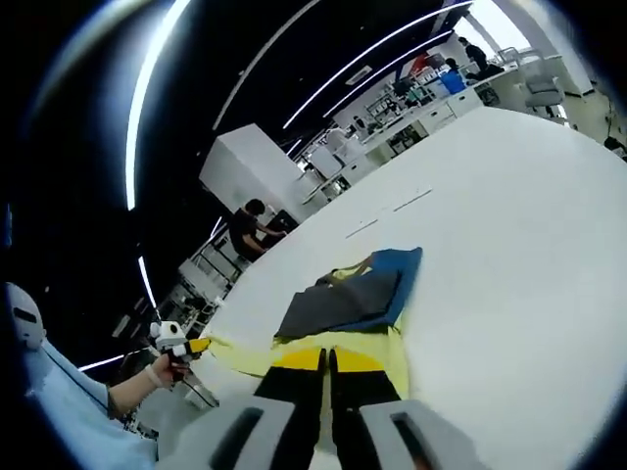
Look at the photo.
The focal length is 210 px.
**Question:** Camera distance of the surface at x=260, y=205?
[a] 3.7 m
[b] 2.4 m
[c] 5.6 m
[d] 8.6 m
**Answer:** [b]

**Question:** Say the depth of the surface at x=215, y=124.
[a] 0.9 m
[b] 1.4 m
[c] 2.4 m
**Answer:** [c]

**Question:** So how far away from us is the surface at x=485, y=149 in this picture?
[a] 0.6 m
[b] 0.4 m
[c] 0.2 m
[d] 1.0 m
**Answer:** [b]

